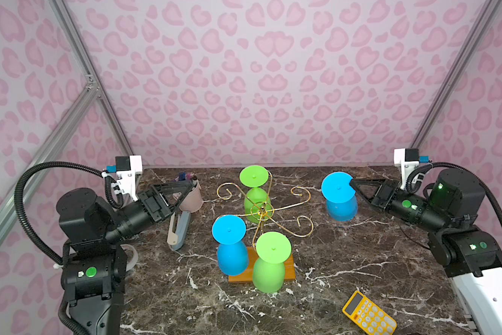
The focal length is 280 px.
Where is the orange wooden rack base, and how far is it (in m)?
(289, 267), 0.918 m
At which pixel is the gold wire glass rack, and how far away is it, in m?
(264, 210), 0.687 m
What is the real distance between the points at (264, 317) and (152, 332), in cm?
32.5
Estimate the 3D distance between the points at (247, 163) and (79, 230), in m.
0.889
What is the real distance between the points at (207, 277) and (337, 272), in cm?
42.4
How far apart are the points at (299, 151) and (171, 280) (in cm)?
71.1
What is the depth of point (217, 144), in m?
1.172
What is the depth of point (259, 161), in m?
1.247
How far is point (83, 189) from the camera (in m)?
0.447
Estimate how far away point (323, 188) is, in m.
0.648
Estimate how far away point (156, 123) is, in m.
1.096
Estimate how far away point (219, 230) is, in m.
0.631
